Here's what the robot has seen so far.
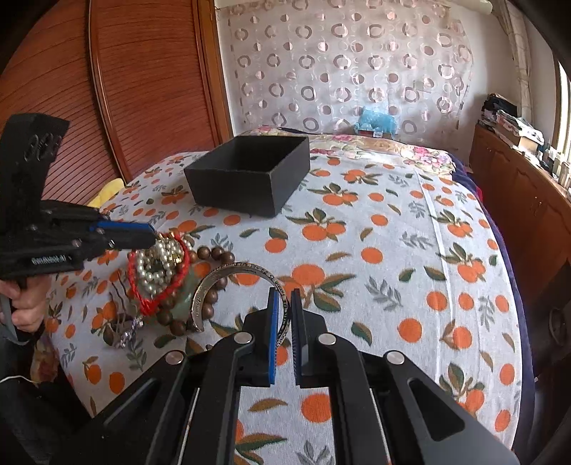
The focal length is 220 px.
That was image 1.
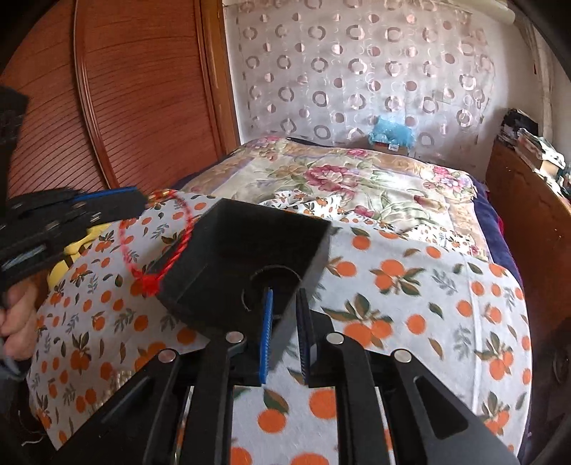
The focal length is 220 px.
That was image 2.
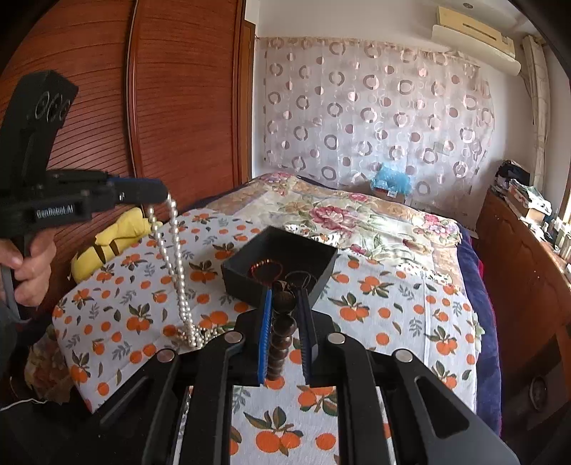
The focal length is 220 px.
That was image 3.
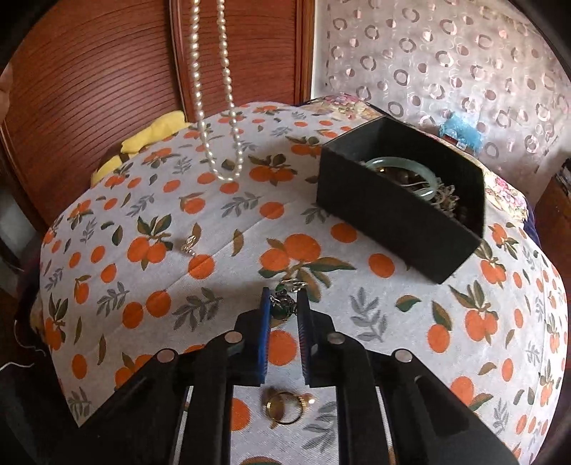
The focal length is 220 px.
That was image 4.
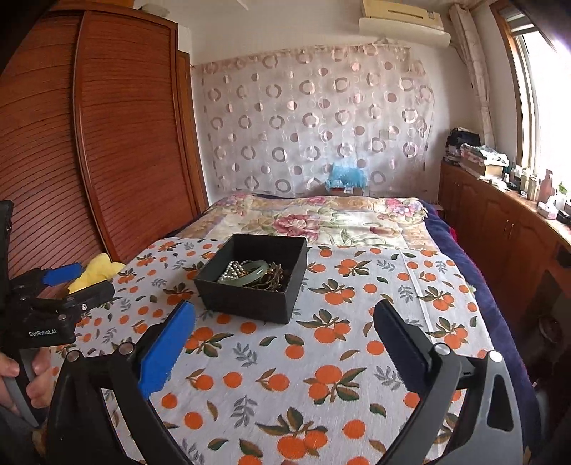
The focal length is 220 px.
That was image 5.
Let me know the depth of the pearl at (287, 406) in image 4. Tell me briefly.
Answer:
Approximately 9.6 cm.
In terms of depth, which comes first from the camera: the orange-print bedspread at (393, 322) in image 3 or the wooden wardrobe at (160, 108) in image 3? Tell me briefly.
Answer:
Going with the orange-print bedspread.
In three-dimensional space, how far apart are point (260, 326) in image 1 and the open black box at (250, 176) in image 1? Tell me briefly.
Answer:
~16.8 cm
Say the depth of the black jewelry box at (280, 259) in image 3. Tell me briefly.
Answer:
Around 38.3 cm.
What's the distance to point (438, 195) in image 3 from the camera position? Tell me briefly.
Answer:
162.3 cm from the camera.
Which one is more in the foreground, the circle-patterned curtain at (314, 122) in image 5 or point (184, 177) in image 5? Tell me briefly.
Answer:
Point (184, 177) in image 5, it seems.
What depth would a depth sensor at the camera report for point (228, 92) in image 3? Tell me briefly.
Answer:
Close to 106.5 cm.
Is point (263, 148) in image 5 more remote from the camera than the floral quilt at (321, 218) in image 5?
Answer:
Yep
